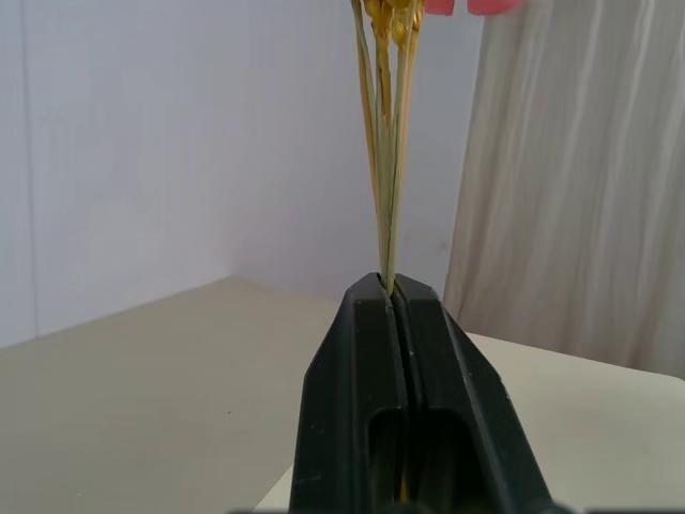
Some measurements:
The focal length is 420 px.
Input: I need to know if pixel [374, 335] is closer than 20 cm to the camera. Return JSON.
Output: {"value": true}
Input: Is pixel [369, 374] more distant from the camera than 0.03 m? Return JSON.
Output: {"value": true}
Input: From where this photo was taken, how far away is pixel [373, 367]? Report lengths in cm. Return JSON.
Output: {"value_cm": 6.5}
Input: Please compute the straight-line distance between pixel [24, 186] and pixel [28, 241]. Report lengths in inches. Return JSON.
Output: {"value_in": 2.5}
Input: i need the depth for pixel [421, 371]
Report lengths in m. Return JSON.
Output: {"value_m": 0.063}
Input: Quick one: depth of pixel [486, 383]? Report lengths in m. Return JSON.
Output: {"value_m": 0.063}
